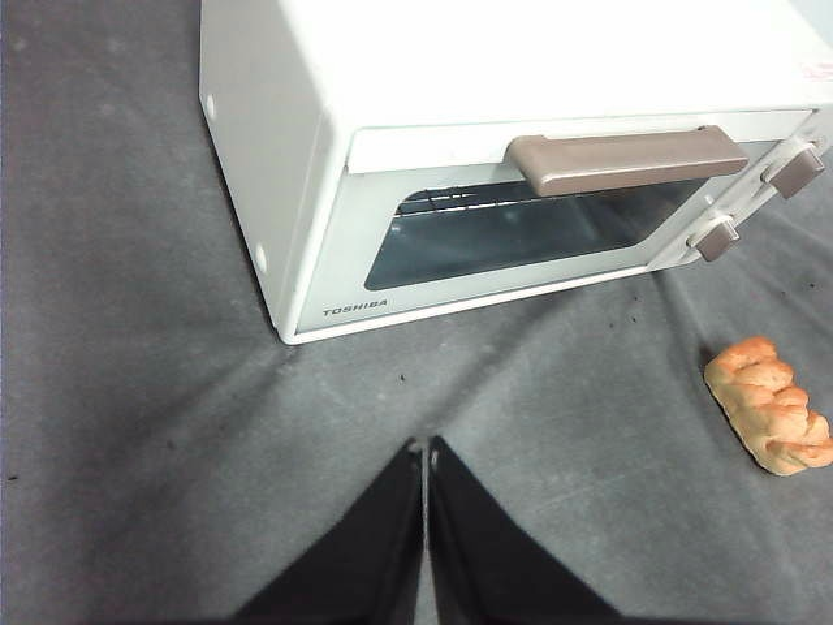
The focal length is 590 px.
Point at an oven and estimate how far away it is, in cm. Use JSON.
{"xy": [430, 78], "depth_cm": 23.3}
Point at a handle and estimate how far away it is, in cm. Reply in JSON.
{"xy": [625, 159], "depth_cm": 26.9}
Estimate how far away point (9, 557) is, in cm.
28.0
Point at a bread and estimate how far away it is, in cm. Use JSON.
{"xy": [771, 405], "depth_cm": 43.9}
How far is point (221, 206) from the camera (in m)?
0.43
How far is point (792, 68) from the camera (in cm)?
34.6
